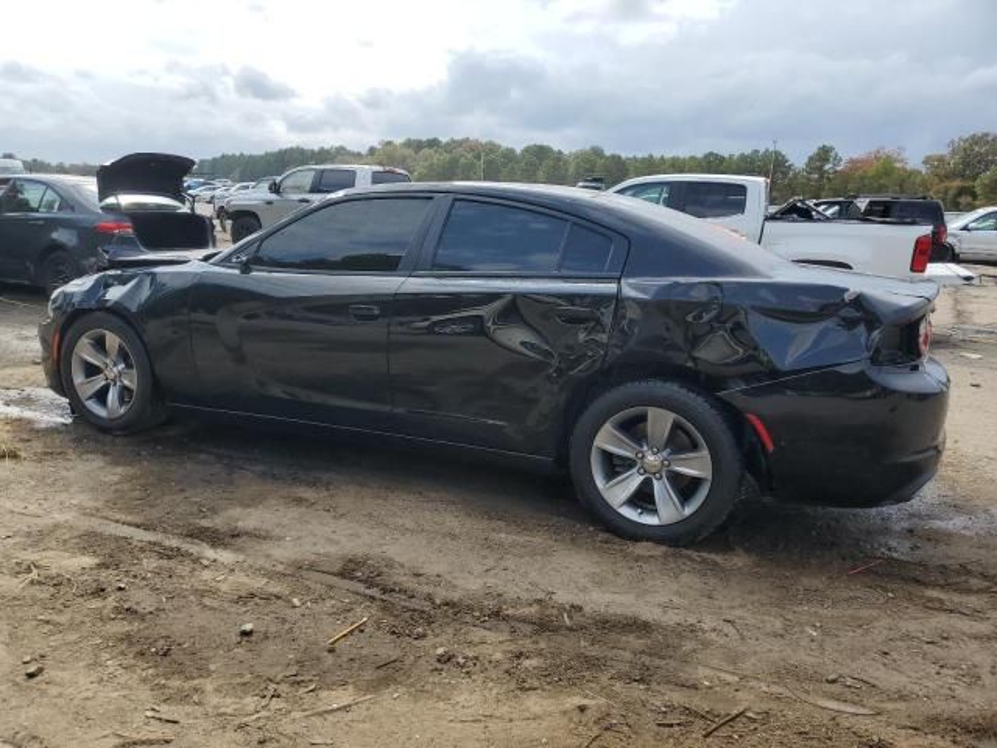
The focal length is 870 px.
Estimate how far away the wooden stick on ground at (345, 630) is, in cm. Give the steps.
Edges: (326, 645), (368, 617)
Actual size ≈ 17.6 cm
Size in pixels = sqrt((368 - 326)^2 + (645 - 617)^2) = 50 px
Depth = focal length * actual size / size in pixels = 870 * 17.6 / 50 = 306.2 cm
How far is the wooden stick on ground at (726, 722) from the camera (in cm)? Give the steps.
Edges: (702, 736), (747, 708)
Actual size ≈ 16.0 cm
Size in pixels = sqrt((747 - 702)^2 + (736 - 708)^2) = 53 px
Depth = focal length * actual size / size in pixels = 870 * 16.0 / 53 = 262.6 cm
